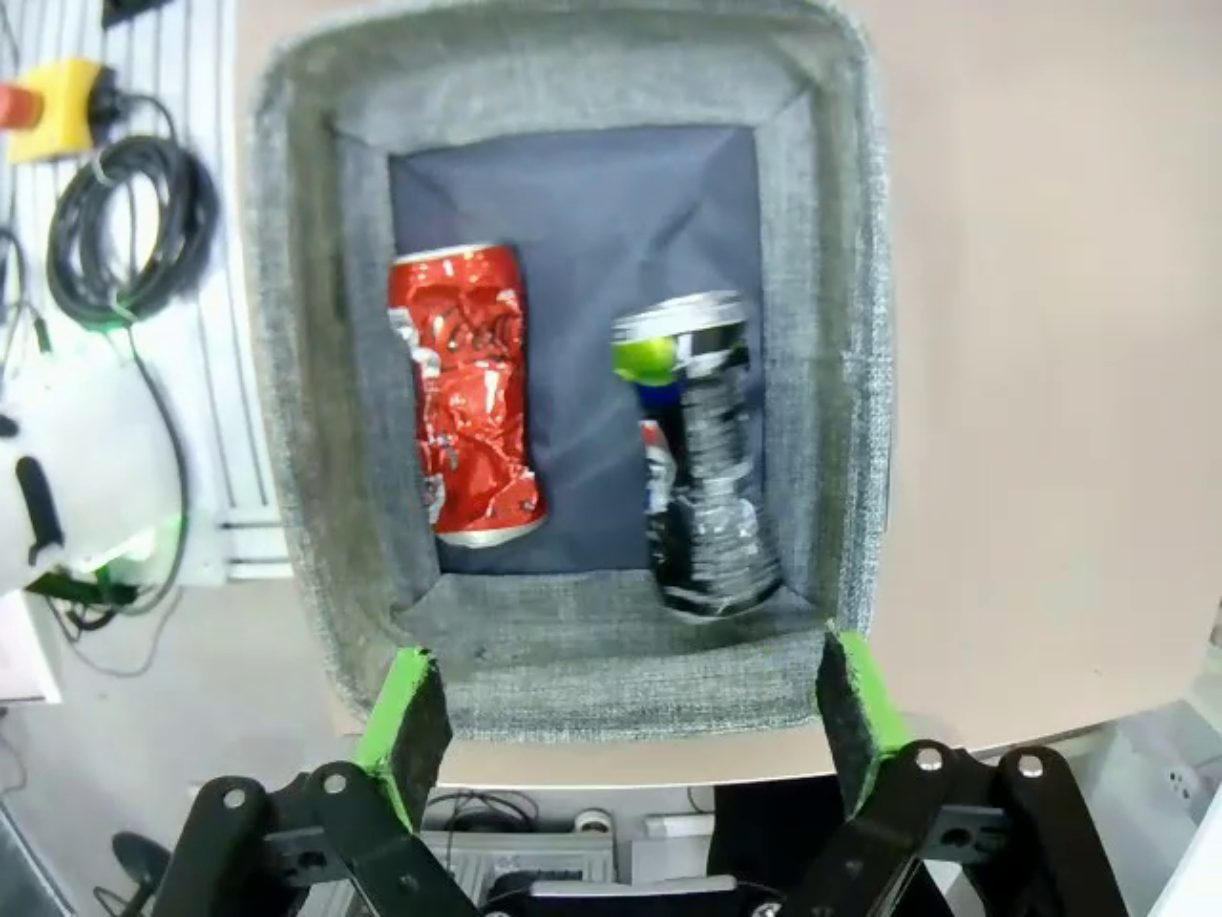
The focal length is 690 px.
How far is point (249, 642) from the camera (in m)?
1.321
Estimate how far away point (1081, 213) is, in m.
0.281
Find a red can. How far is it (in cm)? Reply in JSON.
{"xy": [455, 297], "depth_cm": 26.7}
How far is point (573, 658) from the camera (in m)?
0.307
